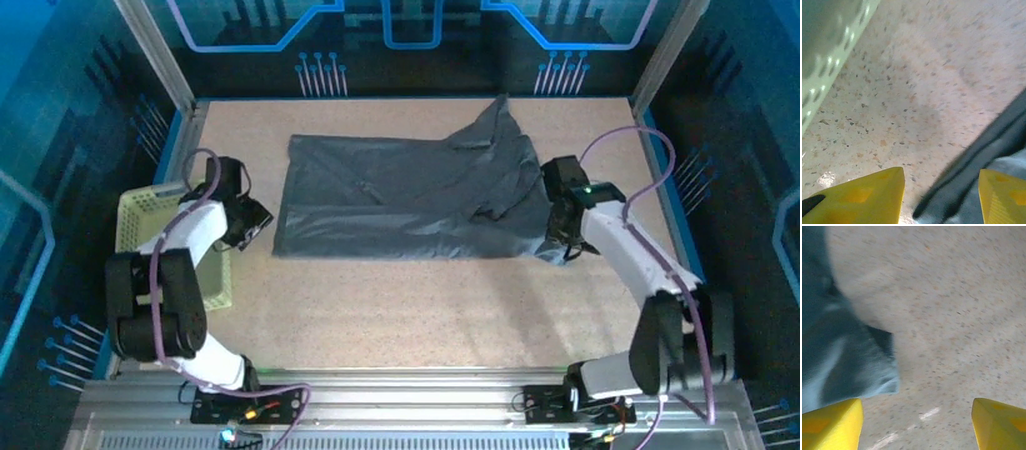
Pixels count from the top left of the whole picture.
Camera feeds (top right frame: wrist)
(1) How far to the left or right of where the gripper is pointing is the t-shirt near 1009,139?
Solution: right: 5.7 cm
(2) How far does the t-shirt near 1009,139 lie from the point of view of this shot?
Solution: 15.2 cm
